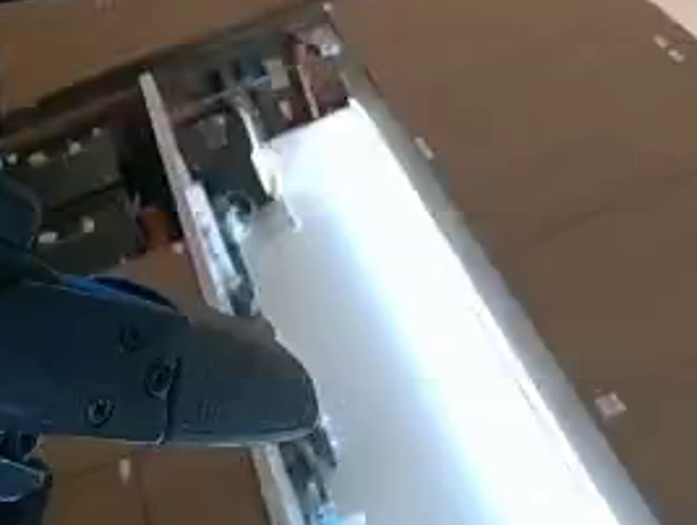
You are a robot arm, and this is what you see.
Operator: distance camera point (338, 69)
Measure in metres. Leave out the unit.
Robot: 3.55
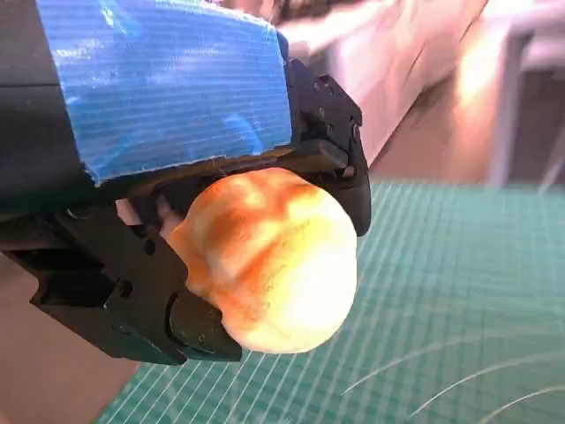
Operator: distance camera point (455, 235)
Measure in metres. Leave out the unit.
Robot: 0.29
